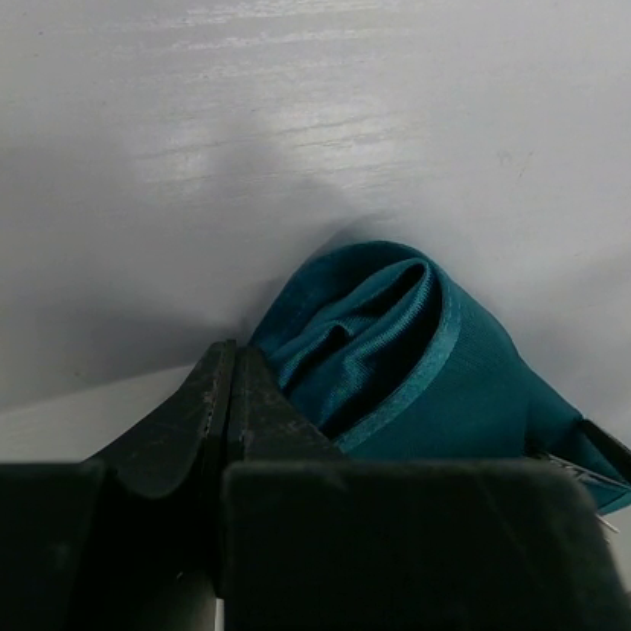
Input: How far the fingers are from the cloth @ 403,371? No need to be exact.
Output: About 4 centimeters
